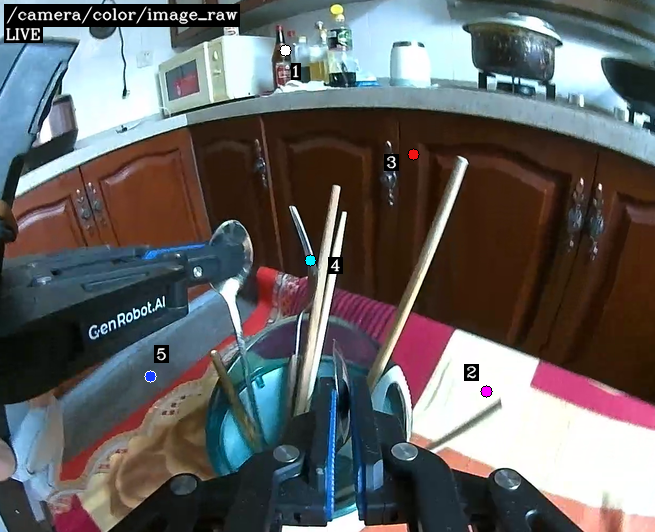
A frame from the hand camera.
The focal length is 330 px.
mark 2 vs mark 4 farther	Mark 2
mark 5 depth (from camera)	103.4 centimetres
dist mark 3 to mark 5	110.4 centimetres
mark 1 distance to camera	101.1 centimetres
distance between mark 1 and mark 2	120.9 centimetres
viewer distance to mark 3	64.5 centimetres
